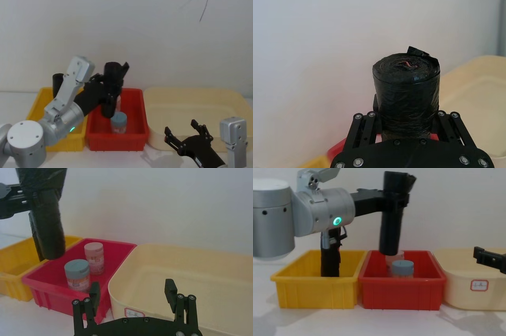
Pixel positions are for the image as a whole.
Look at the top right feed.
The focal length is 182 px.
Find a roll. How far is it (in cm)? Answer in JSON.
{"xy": [406, 89], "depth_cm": 13.4}
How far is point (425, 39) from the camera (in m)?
0.527
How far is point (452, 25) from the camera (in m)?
0.591
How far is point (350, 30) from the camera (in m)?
0.377
